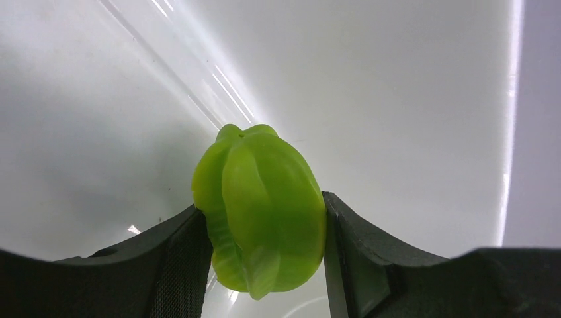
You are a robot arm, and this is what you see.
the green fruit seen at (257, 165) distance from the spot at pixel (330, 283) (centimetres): 5.8
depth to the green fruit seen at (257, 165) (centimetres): 10.9
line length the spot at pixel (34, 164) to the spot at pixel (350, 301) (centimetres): 12.8
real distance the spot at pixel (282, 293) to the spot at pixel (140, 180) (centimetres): 11.8
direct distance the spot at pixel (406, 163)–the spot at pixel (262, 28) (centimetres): 11.7
